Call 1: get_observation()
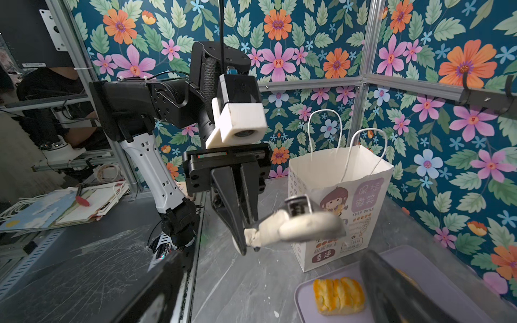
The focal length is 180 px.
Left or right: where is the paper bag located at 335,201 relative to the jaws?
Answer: Aligning the TCP with the paper bag located at 335,201 requires a shift to the right.
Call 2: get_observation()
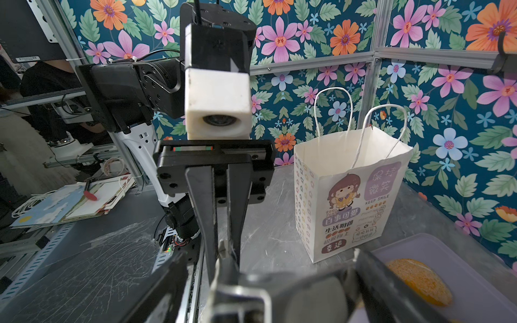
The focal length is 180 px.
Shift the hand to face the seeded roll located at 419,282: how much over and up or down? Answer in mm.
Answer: Lining up the fingers on the seeded roll located at 419,282 means moving them 303 millimetres right and 291 millimetres down.
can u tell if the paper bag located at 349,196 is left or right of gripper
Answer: For alignment with the paper bag located at 349,196, the direction of travel is right.
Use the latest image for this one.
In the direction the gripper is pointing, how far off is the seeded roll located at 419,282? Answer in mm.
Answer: The gripper's remaining advance to be level with the seeded roll located at 419,282 is 154 millimetres.
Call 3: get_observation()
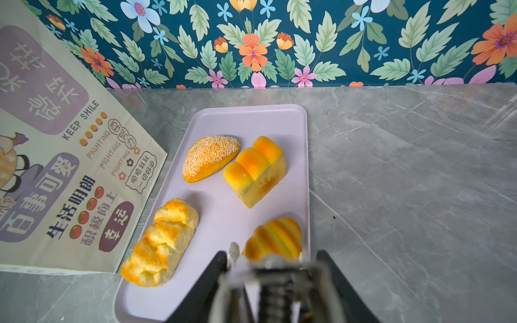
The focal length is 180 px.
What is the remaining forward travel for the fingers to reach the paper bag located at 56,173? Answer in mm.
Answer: Depth-wise, along the approach, the paper bag located at 56,173 lies in front of the fingers by 116 millimetres.
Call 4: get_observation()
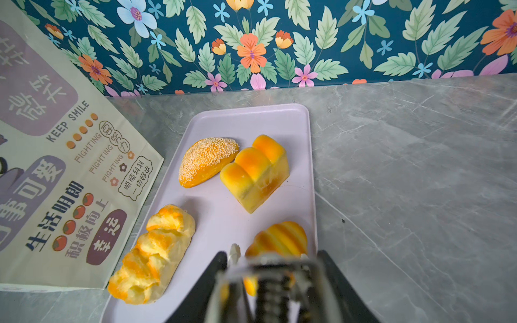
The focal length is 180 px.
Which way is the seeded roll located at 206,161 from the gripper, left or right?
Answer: In the photo, the seeded roll located at 206,161 is found to the left of the gripper.
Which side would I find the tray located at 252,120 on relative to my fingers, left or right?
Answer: Measured against the claw, the tray located at 252,120 lies left.
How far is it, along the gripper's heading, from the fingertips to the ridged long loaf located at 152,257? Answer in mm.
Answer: The forward distance from the fingertips along the approach axis to the ridged long loaf located at 152,257 is 85 millimetres.
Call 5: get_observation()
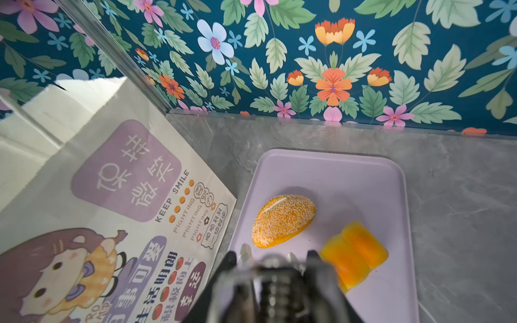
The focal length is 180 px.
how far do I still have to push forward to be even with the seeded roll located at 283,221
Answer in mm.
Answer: Depth-wise, along the approach, the seeded roll located at 283,221 lies in front of the fingers by 140 millimetres.
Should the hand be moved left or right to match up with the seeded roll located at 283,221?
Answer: Relative to my fingers, the seeded roll located at 283,221 is on my right.
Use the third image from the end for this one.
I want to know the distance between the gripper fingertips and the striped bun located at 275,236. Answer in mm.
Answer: Distance from the fingertips to the striped bun located at 275,236: 142 millimetres.
